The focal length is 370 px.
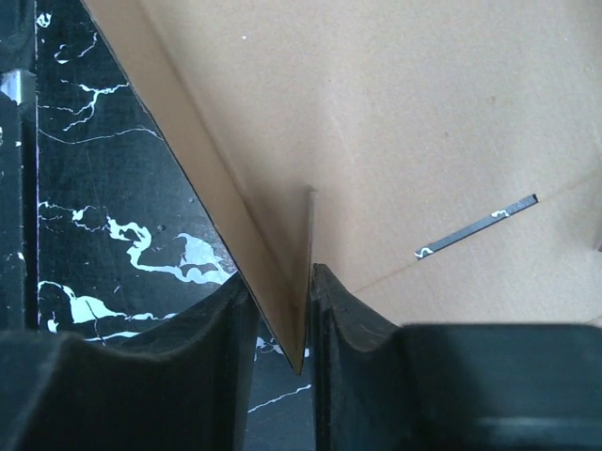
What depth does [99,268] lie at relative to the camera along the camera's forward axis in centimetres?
17.6

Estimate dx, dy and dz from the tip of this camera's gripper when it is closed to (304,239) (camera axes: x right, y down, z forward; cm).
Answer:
(0.9, -1.2, 1.6)

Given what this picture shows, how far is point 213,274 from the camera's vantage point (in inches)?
6.86

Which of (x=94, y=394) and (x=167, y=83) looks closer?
(x=94, y=394)

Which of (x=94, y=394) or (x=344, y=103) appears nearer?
(x=94, y=394)

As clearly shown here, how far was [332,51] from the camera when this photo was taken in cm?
15.7

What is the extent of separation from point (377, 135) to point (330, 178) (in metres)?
0.027

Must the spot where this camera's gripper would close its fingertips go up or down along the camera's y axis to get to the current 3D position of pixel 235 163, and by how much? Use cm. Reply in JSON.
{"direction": "up", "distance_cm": 4.6}

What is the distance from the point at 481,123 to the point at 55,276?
20.9cm

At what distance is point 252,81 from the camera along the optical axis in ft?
0.525

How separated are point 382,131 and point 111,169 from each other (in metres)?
0.125

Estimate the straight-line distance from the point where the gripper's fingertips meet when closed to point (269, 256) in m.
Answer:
0.018

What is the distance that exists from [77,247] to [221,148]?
8.6cm

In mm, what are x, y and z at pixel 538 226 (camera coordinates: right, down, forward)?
(103, -1, 160)

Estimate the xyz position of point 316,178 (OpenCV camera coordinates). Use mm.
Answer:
(6, -22, 163)

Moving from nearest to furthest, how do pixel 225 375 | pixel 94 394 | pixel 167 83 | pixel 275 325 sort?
1. pixel 94 394
2. pixel 225 375
3. pixel 275 325
4. pixel 167 83

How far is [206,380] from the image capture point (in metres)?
0.068

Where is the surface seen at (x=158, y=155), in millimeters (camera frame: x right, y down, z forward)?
(-66, -34, 171)

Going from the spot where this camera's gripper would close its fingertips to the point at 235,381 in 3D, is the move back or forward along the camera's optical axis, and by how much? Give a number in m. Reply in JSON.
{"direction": "back", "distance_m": 0.051}

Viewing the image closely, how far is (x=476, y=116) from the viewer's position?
0.518ft

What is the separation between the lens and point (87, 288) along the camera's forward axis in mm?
177

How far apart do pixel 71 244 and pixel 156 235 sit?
4.2 cm

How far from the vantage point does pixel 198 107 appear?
163mm

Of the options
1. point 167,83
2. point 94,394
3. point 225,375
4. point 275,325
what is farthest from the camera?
point 167,83

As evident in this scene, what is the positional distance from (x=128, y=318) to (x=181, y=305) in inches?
1.06

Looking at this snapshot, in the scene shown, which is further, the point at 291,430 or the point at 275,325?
the point at 291,430

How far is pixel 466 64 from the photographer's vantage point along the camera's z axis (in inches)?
6.18
